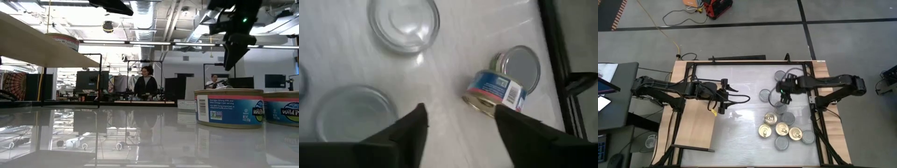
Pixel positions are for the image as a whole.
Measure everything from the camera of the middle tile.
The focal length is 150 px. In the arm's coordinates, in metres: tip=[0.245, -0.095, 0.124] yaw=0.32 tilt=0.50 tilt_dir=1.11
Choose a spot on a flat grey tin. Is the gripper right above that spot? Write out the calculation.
Flat grey tin: pixel (522, 66)
Going straight down, the gripper lands at: (428, 96)
Gap right in the image: about 0.138 m
Gap up in the image: about 0.046 m
Image right, in the arm's axes = (cos(yaw), sin(yaw)) = (cos(0.32), sin(0.32)) = (0.949, 0.315)
Image up, in the arm's axes = (-sin(yaw), cos(yaw)) = (-0.315, 0.949)
Move = gap right * image right + gap up * image up = 0.138 * (0.949, 0.315) + 0.046 * (-0.315, 0.949) = (0.116, 0.087) m
Goal = tip + move = (0.245, -0.095) + (0.116, 0.087) = (0.361, -0.008) m
Length of the move = sqrt(0.116^2 + 0.087^2) = 0.145 m
Lined up (within 0.02 m)? 0.145 >= 0.02, so no
